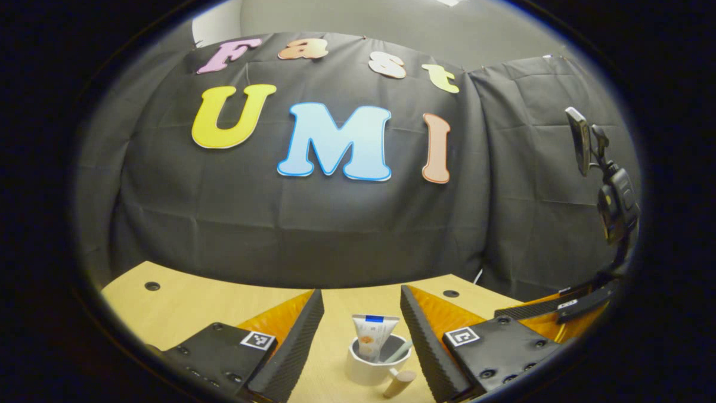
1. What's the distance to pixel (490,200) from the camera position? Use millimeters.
It's 889 millimeters away.
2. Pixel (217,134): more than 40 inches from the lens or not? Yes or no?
no
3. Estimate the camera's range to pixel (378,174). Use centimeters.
The camera is 72.0 centimeters from pixel (378,174).
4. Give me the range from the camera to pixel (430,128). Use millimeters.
Around 795 millimeters.
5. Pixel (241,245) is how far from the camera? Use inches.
The camera is 22.0 inches from pixel (241,245).
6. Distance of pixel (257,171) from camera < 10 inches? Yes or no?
no
